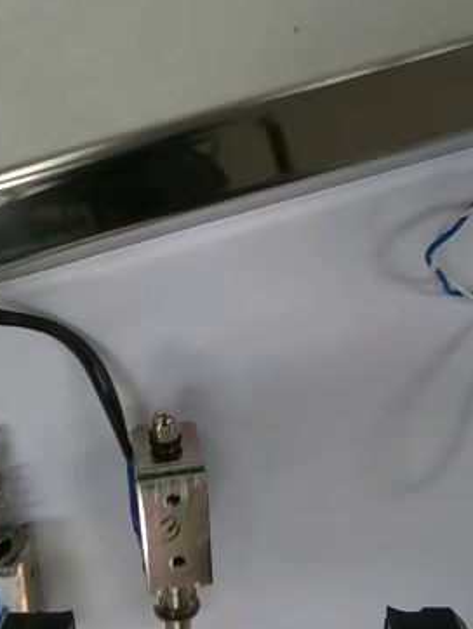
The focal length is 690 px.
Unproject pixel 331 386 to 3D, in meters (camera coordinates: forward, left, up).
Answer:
(0.140, -0.019, -0.015)

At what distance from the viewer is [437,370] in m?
0.14

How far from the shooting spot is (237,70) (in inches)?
4.53

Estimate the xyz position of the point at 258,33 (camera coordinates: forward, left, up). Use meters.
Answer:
(0.113, -0.004, 0.047)

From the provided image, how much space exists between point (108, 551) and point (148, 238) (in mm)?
71

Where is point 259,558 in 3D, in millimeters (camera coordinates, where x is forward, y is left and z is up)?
(154, -5, -55)

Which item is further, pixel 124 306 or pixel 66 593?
pixel 66 593

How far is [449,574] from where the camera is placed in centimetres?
16.5

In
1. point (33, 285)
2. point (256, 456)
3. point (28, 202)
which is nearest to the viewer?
point (28, 202)

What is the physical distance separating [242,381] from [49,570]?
60mm

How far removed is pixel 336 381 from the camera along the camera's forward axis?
0.14 m

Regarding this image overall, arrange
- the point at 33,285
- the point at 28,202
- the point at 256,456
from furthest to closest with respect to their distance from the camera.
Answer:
the point at 256,456, the point at 33,285, the point at 28,202

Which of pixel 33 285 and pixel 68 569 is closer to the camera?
pixel 33 285

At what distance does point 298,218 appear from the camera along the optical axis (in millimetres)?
125

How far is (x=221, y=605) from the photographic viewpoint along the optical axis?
158 millimetres

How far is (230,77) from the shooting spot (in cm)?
11.5

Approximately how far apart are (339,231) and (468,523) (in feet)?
0.26

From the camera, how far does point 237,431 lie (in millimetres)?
140

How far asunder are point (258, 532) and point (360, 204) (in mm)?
75

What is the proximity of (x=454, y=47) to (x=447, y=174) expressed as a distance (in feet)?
0.13

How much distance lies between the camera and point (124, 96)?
0.373 feet

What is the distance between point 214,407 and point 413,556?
6.5 cm

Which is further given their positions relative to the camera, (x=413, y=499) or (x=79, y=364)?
(x=413, y=499)
